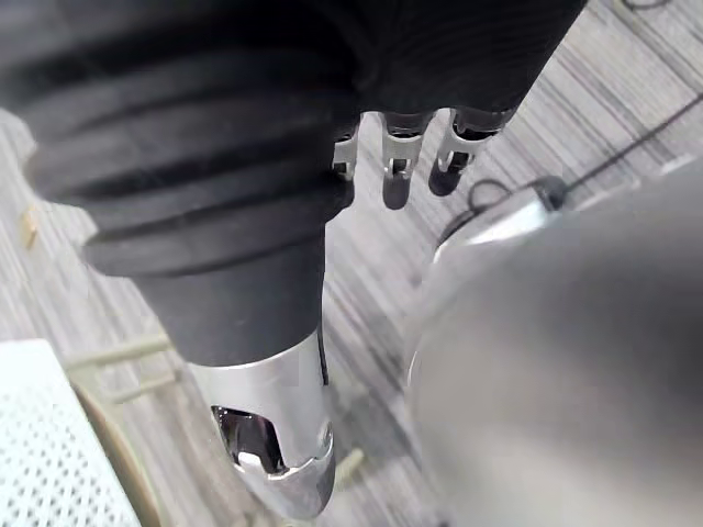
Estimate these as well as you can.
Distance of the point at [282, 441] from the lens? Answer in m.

0.072 m

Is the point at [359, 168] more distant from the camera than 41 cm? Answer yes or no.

yes

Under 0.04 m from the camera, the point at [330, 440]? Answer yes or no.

no

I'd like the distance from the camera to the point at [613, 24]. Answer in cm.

46.7 cm

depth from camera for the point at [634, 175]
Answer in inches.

18.6 in

